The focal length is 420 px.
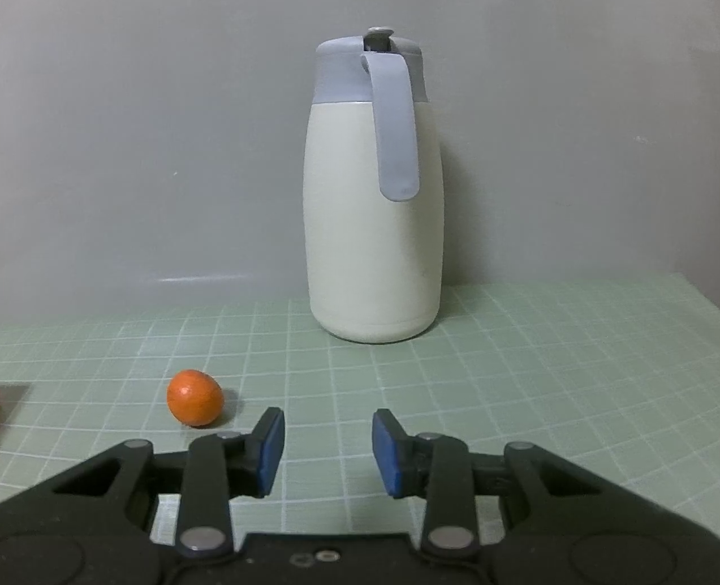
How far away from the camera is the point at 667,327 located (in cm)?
38.2

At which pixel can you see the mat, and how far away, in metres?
(565, 387), 0.308 metres

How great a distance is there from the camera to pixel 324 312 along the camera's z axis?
1.255 feet

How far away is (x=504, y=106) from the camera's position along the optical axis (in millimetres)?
427

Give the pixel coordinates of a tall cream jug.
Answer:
(373, 217)

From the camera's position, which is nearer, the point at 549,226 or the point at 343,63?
the point at 343,63

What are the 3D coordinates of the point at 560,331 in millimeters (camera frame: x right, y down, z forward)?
(200, 36, 385)

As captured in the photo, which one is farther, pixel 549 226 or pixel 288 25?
pixel 549 226

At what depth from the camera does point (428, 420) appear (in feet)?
0.93

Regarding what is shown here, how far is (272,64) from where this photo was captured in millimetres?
391

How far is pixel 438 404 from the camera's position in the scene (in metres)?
0.30

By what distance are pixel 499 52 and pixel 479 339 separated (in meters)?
0.32

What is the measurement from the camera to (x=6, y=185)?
15.48 inches

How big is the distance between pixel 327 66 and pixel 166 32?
0.721 feet

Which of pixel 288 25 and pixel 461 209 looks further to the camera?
pixel 461 209

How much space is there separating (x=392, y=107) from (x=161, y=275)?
0.35 m

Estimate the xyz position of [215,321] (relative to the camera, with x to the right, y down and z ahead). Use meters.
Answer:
(-0.151, 0.029, 0.421)

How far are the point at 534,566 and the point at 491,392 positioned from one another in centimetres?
27.5

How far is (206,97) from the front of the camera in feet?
1.30
